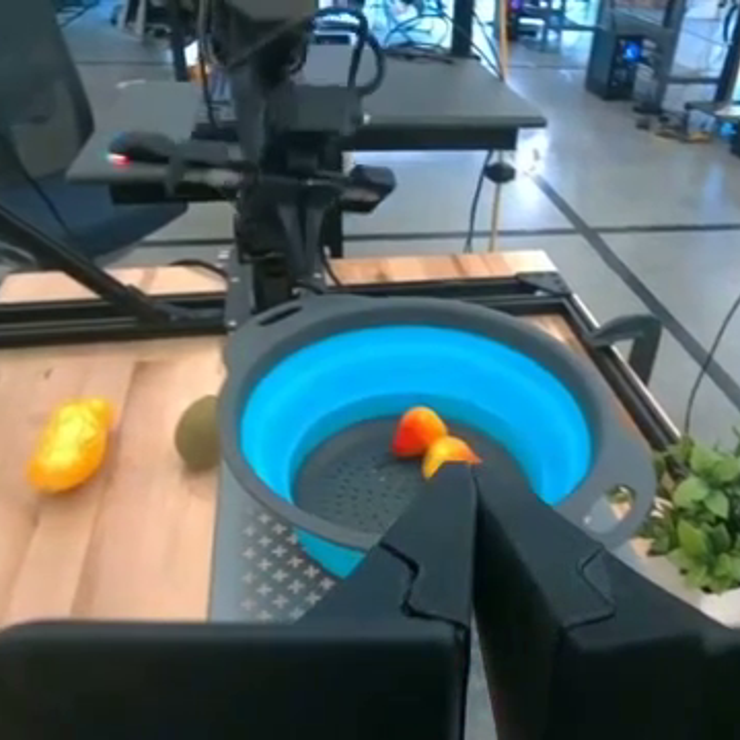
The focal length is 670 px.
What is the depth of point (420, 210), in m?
3.284
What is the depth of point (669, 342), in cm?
242.2
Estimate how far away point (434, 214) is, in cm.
324.7
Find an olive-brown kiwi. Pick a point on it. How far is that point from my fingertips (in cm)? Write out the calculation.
Where the fingertips would meet: pixel (480, 486), depth ≈ 10.9 cm
Olive-brown kiwi: pixel (196, 432), depth ≈ 60.6 cm
Forward = object depth − fingertip depth = 60.6 − 10.9 = 49.7 cm
Right of the fingertips ≈ -21.0 cm
Down from the fingertips ≈ 3.6 cm
Straight-line distance = √(forward² + right² + down²) = √(49.7² + (-21.0)² + 3.6²) = 54.1 cm
